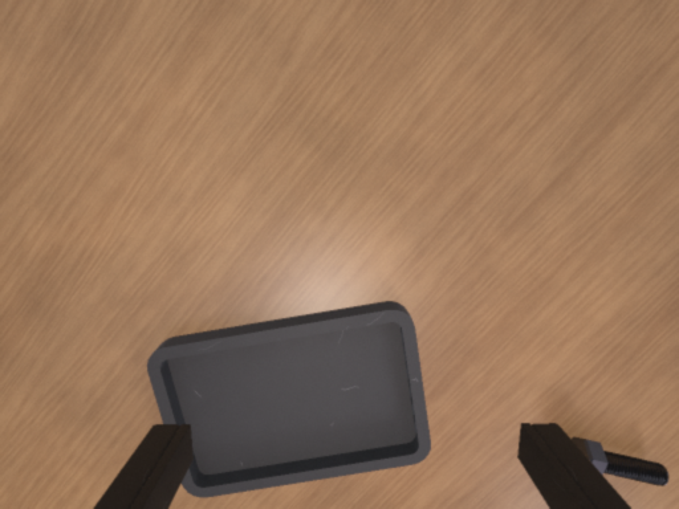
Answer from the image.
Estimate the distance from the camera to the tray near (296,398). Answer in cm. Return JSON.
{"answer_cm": 18.4}
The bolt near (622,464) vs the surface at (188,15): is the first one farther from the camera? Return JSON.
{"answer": true}
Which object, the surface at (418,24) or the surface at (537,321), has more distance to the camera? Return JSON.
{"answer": "surface at (537,321)"}
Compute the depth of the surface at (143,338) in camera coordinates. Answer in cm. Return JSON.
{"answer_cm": 17.9}
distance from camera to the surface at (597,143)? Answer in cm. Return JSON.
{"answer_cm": 16.5}
